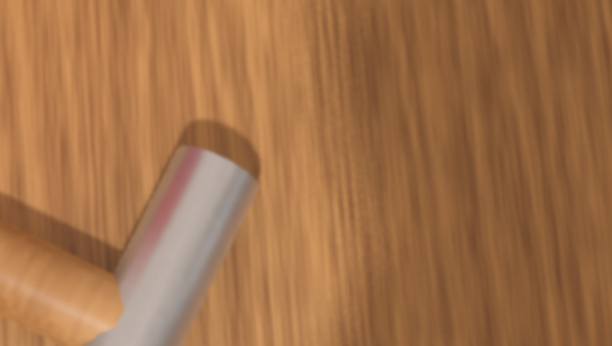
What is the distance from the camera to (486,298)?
0.553 metres

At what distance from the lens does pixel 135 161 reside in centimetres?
55.3

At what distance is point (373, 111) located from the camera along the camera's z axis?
0.564m

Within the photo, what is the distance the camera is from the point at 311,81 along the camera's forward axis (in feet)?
1.854
